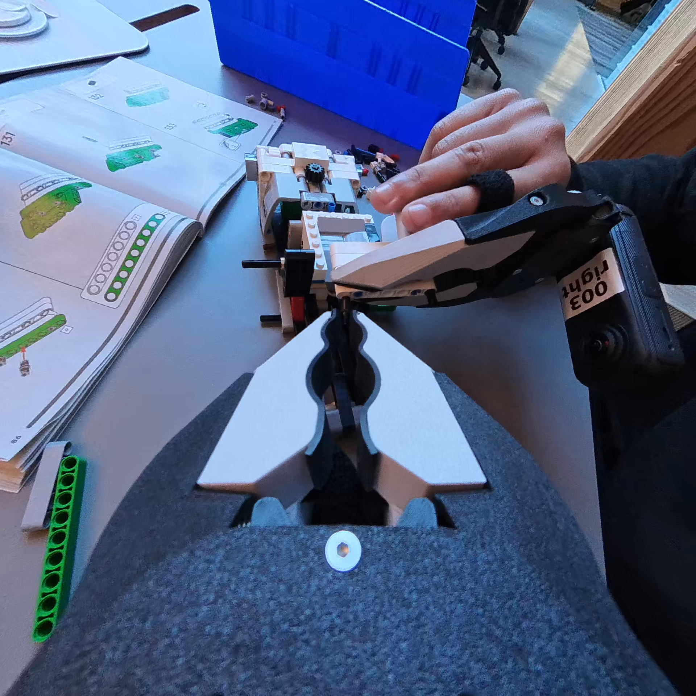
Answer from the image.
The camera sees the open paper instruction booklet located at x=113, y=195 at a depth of 0.205 meters.
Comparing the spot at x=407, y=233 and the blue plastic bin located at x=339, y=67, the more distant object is the blue plastic bin located at x=339, y=67.
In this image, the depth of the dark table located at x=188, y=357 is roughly 0.189 meters.
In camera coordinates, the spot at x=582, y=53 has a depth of 3.837 meters.
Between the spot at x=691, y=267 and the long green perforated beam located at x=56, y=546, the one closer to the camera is the long green perforated beam located at x=56, y=546.
